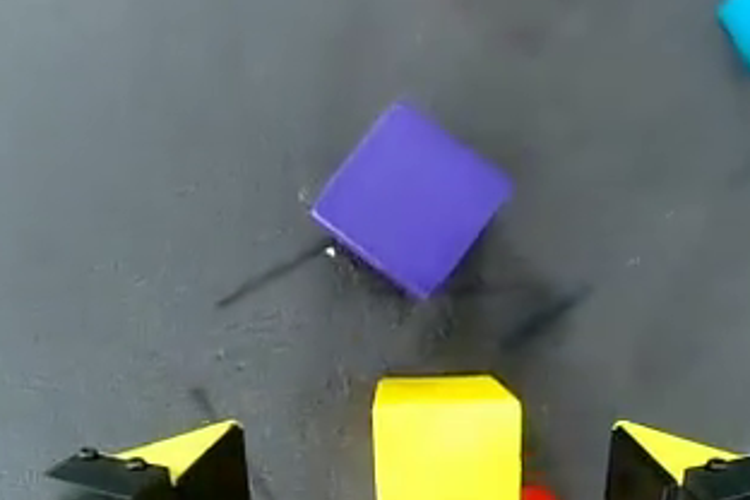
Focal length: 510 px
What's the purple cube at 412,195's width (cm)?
3.0 cm

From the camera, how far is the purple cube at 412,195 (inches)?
3.9 in

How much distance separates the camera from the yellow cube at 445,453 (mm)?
94 mm

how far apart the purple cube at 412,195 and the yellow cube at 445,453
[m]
0.051 m

